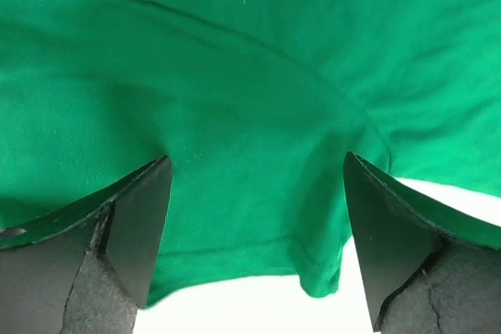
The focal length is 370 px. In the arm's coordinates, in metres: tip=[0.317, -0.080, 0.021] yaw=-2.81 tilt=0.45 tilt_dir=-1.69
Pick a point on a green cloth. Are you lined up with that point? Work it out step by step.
Green cloth: pixel (255, 39)
Where the gripper would land: (250, 151)
Offset right in the image ≈ 0.002 m
Offset up in the image ≈ 0.050 m
Image right, in the arm's axes = (cos(yaw), sin(yaw)) = (cos(-2.81), sin(-2.81)) = (-0.946, -0.326)
Image up, in the arm's axes = (-sin(yaw), cos(yaw)) = (0.326, -0.946)
Move = offset right × image right + offset up × image up = 0.002 × (-0.946, -0.326) + 0.050 × (0.326, -0.946) = (0.014, -0.048) m
Goal = tip + move = (0.317, -0.080) + (0.014, -0.048) = (0.331, -0.128) m
Length of the move = √(0.014² + (-0.048)²) = 0.050 m
Lined up (within 0.02 m)? 0.050 ≥ 0.02, so no
